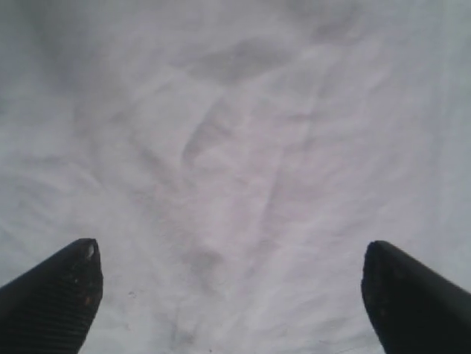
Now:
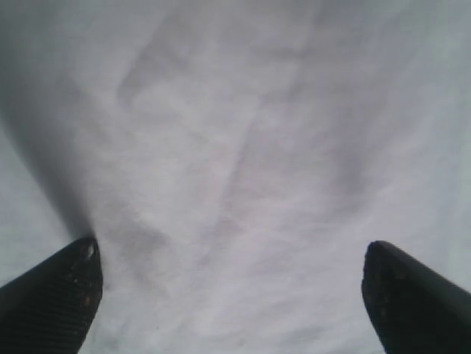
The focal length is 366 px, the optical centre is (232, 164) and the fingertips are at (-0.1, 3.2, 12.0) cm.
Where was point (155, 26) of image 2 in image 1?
[207, 107]
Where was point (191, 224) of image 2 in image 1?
[239, 245]
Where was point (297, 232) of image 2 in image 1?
[320, 245]
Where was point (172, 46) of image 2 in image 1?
[220, 119]
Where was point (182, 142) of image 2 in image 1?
[230, 186]
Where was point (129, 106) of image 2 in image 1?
[191, 165]
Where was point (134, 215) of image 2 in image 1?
[198, 241]
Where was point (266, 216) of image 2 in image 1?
[295, 234]
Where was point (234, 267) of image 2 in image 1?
[274, 275]
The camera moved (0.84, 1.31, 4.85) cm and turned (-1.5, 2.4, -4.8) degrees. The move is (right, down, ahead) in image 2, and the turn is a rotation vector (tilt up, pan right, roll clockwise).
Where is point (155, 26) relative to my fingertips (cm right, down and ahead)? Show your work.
Match in image 1: (207, 107)
Lens distortion: small
Corrected for the turn = (207, 107) rotated by (1.5, -2.4, 4.8) degrees = (197, 94)
Parallax in y = 94 - 26 = 68 px
Pixels from centre = 94 - 164 = -70 px
Depth = (focal length * move down - pixels from centre * move ahead) / parallax = (366 * 1.31 - (-70) * 4.85) / 68 = (479.46 - (-339.5)) / 68 = 818.96 / 68 = 12.0 cm
Right of the camera = (x - centre x) * depth / focal length = (155 - 232) * 12.0 / 366 = -2.5 cm
Down from the camera = (y - centre y) * depth / focal length = (26 - 164) * 12.0 / 366 = -4.5 cm
From the fingertips = (right, down, depth) - fingertips = (-2.5, -4.5, 12.0) - (-0.1, 3.2, 12.0) = (-2.4, -7.7, 0.0) cm
Between the fingers? no
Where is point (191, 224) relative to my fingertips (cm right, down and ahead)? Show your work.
Match in image 1: (239, 245)
Lens distortion: small
Corrected for the turn = (239, 245) rotated by (1.5, -2.4, 4.8) degrees = (217, 235)
Parallax in x = 217 - 191 = 26 px
Pixels from centre = 217 - 232 = -15 px
Depth = (focal length * move right - pixels from centre * move ahead) / parallax = (366 * 0.84 - (-15) * 4.85) / 26 = (307.44 - (-72.75)) / 26 = 380.19 / 26 = 14.6 cm
Right of the camera = (x - centre x) * depth / focal length = (191 - 232) * 14.6 / 366 = -1.6 cm
Down from the camera = (y - centre y) * depth / focal length = (224 - 164) * 14.6 / 366 = 2.4 cm
From the fingertips = (right, down, depth) - fingertips = (-1.6, 2.4, 14.6) - (-0.1, 3.2, 12.0) = (-1.5, -0.8, 2.6) cm
Between the fingers? no
